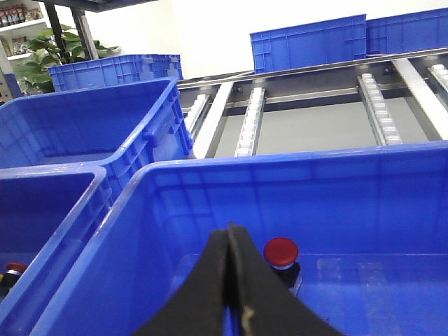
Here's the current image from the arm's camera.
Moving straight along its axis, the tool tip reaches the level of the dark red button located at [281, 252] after twenty-three centimetres.
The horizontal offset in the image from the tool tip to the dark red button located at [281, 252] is six centimetres to the right.
